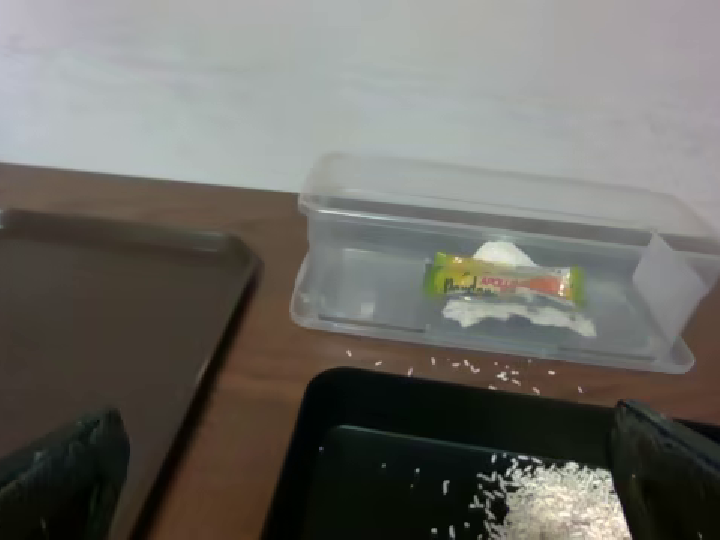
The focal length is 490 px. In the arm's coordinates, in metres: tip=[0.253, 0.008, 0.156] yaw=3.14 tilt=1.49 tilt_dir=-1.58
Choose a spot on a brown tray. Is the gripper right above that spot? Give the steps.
Brown tray: at (56, 315)
Going straight down, the gripper lands: below the picture
Offset right in the picture ≈ -0.223 m
Offset up in the picture ≈ 0.239 m
Picture right, in the arm's axes = (cos(yaw), sin(yaw)) = (cos(3.14), sin(3.14)) = (-1.000, 0.002)
Picture up, in the arm's axes = (-sin(yaw), cos(yaw)) = (-0.002, -1.000)
Move = offset right * picture right + offset up * picture up = -0.223 * (-1.000, 0.002) + 0.239 * (-0.002, -1.000) = (0.223, -0.239) m
Target = tip + move = (0.253, 0.008) + (0.223, -0.239) = (0.476, -0.231) m
Distance to move = sqrt(0.223^2 + (-0.239)^2) = 0.327 m
Lined up (within 0.02 m)? 0.327 >= 0.02, so no
